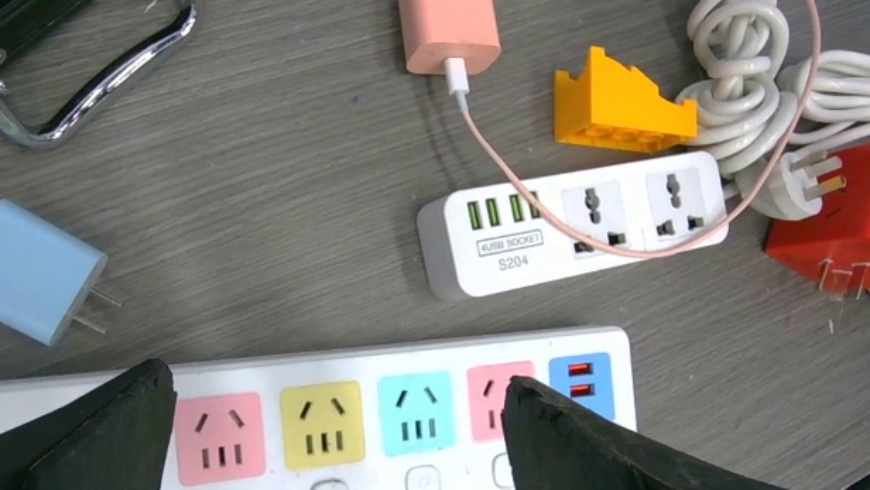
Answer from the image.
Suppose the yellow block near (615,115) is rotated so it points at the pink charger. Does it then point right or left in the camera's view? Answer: left
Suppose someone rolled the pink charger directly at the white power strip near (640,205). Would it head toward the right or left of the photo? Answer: right
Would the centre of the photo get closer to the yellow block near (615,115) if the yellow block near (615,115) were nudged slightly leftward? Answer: yes
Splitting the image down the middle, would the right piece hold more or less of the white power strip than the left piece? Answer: more
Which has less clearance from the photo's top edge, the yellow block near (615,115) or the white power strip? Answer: the yellow block
